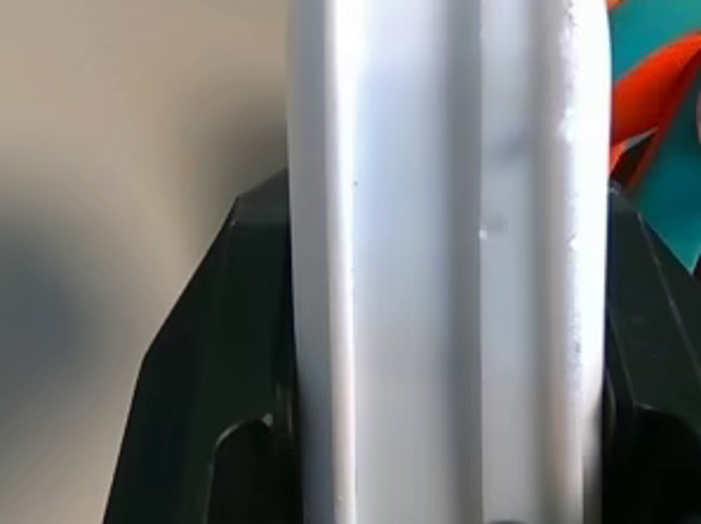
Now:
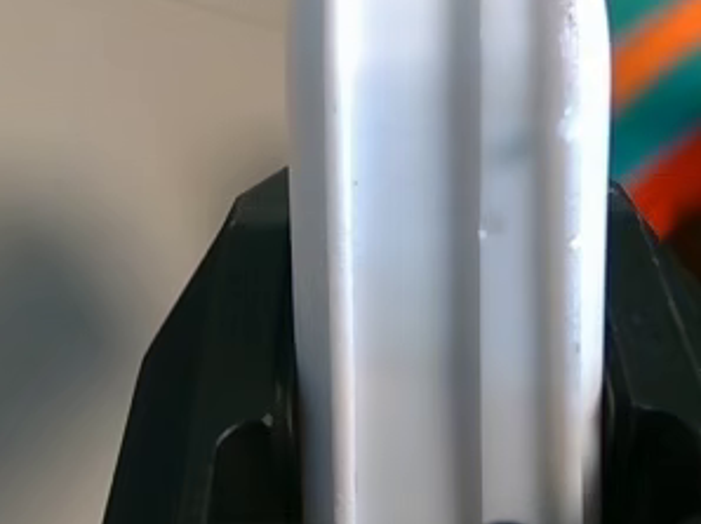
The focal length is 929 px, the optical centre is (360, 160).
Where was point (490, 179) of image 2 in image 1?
moved
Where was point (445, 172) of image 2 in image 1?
moved
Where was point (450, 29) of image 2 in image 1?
moved
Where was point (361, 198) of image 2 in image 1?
moved
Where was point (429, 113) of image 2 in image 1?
moved
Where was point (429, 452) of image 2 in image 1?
moved
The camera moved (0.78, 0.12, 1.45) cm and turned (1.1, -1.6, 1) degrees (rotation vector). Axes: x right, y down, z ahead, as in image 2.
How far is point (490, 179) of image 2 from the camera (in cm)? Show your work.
Same point in image 1: it moved, so can't triangulate
Estimated depth ≈ 8.2 cm
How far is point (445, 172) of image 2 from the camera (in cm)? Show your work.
Same point in image 1: it moved, so can't triangulate
Estimated depth ≈ 8.3 cm
